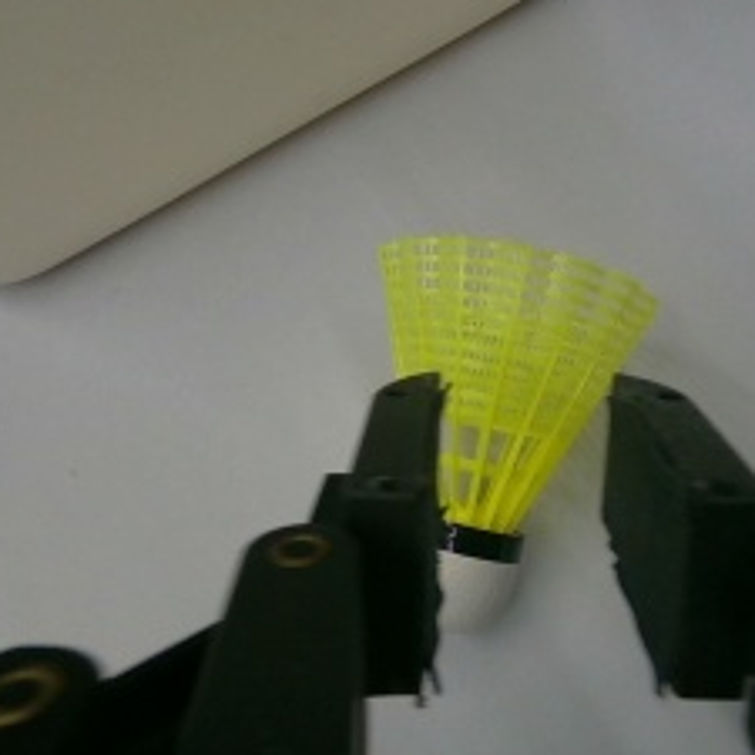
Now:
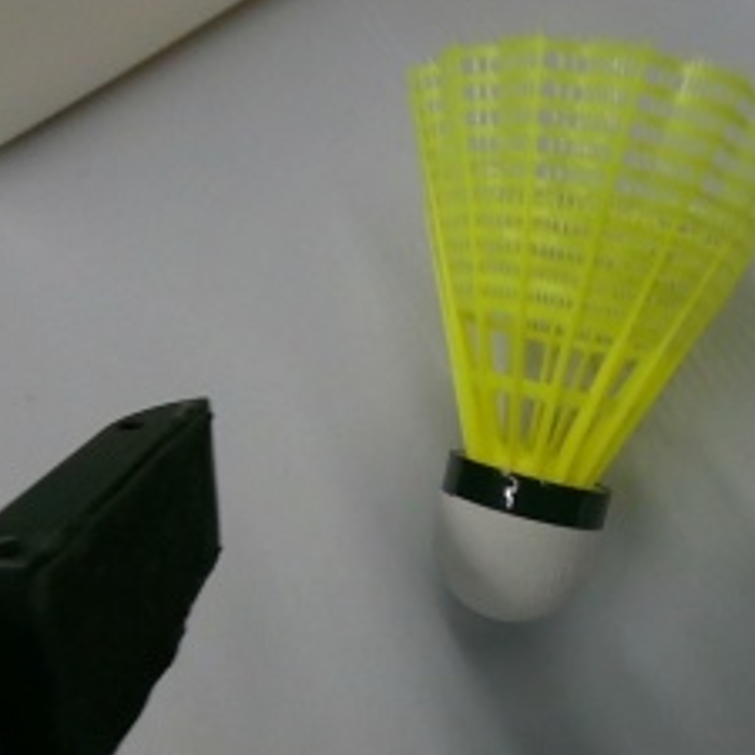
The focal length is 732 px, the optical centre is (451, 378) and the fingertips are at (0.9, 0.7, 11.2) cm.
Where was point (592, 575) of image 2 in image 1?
[516, 597]
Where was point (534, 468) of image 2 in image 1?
[468, 519]
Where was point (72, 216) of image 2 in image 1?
[108, 328]
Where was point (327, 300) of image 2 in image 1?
[315, 395]
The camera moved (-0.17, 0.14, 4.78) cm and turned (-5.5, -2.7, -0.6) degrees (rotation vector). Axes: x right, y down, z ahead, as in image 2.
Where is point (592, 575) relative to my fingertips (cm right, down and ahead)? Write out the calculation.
Same point in image 1: (516, 597)
Lens distortion: small
Without the rotation = (516, 597) rotated by (5.5, 2.7, 0.6) degrees = (547, 524)
Disparity in y = 524 - 575 = -51 px
Pixels from centre = 524 - 378 = 146 px
Depth = (focal length * move down - pixels from centre * move ahead) / disparity = (732 * 0.14 - 146 * 4.78) / (-51) = (102.48 - 697.88) / (-51) = -595.4 / (-51) = 11.7 cm
Right of the camera = (x - centre x) * depth / focal length = (592 - 451) * 11.7 / 732 = 2.3 cm
Down from the camera = (y - centre y) * depth / focal length = (575 - 378) * 11.7 / 732 = 3.1 cm
Offset = (right, down, depth) - fingertips = (2.3, 3.1, 11.7) - (0.9, 0.7, 11.2) = (1.4, 2.4, 0.5) cm
Would closing now pinch that exact spot? no
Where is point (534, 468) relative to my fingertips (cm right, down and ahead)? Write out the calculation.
Same point in image 1: (468, 519)
Lens distortion: small
Without the rotation = (468, 519) rotated by (5.5, 2.7, 0.6) degrees = (501, 448)
Disparity in x = 501 - 534 = -33 px
Pixels from centre = 501 - 451 = 50 px
Depth = (focal length * move right - pixels from centre * move ahead) / disparity = (732 * (-0.17) - 50 * 4.78) / (-33) = (-124.44 - 239) / (-33) = -363.44 / (-33) = 11.0 cm
Right of the camera = (x - centre x) * depth / focal length = (534 - 451) * 11.0 / 732 = 1.2 cm
Down from the camera = (y - centre y) * depth / focal length = (468 - 378) * 11.0 / 732 = 1.4 cm
Offset = (right, down, depth) - fingertips = (1.2, 1.4, 11.0) - (0.9, 0.7, 11.2) = (0.3, 0.7, -0.2) cm
Would closing now pinch that exact spot? yes
